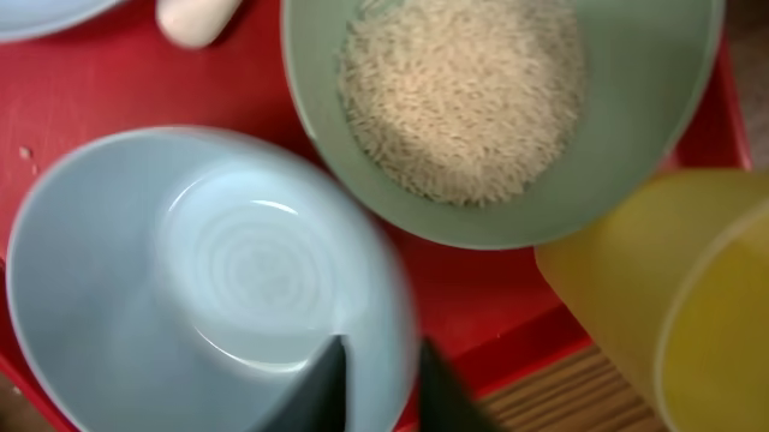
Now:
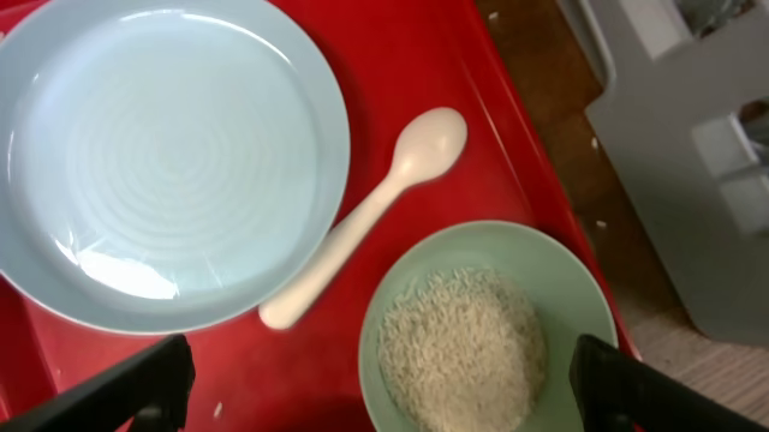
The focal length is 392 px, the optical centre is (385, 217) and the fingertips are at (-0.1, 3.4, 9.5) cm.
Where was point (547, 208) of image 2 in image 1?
out of view
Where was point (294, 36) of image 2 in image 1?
out of view
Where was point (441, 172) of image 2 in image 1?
out of view
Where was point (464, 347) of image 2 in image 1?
[464, 71]
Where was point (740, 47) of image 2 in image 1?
out of view
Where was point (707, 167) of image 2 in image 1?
out of view
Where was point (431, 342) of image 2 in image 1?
[417, 67]
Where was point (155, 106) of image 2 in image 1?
out of view
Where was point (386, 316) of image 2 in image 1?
[349, 34]
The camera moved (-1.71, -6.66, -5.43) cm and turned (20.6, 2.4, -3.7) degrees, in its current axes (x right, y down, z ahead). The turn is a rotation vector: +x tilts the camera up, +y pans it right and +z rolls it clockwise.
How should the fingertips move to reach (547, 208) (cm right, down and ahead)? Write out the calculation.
In image 1: out of view, so can't triangulate
Estimated depth: about 22.5 cm
Right of the camera = (x - centre x) * depth / focal length = (547 - 385) * 22.5 / 392 = 9.3 cm
Down from the camera = (y - centre y) * depth / focal length = (208 - 217) * 22.5 / 392 = -0.5 cm
Offset = (right, down, depth) - fingertips = (9.3, -0.5, 22.5) - (-0.1, 3.4, 9.5) = (9.4, -3.9, 13.0) cm
Between the fingers? no
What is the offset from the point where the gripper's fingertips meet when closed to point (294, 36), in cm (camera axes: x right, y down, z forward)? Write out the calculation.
In image 1: out of view, so can't triangulate
Estimated depth: about 20.8 cm
Right of the camera = (x - centre x) * depth / focal length = (294 - 385) * 20.8 / 392 = -4.8 cm
Down from the camera = (y - centre y) * depth / focal length = (36 - 217) * 20.8 / 392 = -9.6 cm
Offset = (right, down, depth) - fingertips = (-4.8, -9.6, 20.8) - (-0.1, 3.4, 9.5) = (-4.7, -13.0, 11.3) cm
Between the fingers? no
